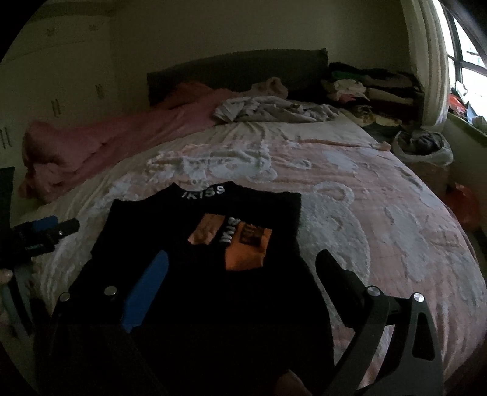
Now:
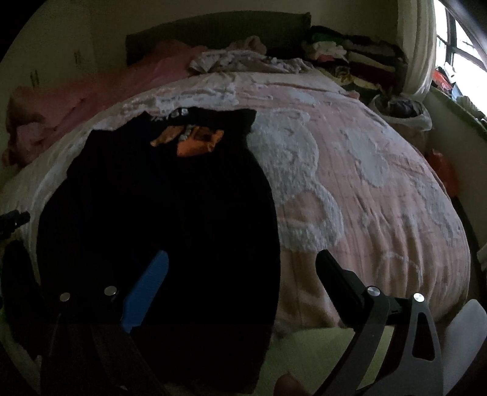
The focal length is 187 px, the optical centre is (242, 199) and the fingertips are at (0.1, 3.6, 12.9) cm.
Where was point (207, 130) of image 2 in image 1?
[253, 229]
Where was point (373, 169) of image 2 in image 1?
[417, 259]
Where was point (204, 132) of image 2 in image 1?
[251, 233]
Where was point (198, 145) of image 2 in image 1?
[247, 254]
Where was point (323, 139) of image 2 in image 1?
[372, 231]
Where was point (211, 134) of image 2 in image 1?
[260, 236]
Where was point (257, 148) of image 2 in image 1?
[308, 251]
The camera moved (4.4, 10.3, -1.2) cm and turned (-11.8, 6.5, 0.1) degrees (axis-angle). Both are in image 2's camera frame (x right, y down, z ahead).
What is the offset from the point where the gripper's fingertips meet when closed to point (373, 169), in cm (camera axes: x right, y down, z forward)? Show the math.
Same point in image 1: (417, 259)
Lens distortion: too large to triangulate
Depth ~ 24.6 cm
Right of the camera ~ 21.4 cm
Down from the camera ~ -4.9 cm
From the fingertips = (right, down, depth) - fingertips = (21.4, -4.9, 24.6) - (0.1, 3.6, 12.9) = (21.3, -8.5, 11.7) cm
Between the fingers? no
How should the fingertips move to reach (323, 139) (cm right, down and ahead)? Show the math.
Same point in image 1: (372, 231)
Lens distortion: too large to triangulate
Depth ~ 29.9 cm
Right of the camera ~ 14.4 cm
Down from the camera ~ -10.6 cm
From the fingertips = (right, down, depth) - fingertips = (14.4, -10.6, 29.9) - (0.1, 3.6, 12.9) = (14.3, -14.2, 17.0) cm
Between the fingers? no
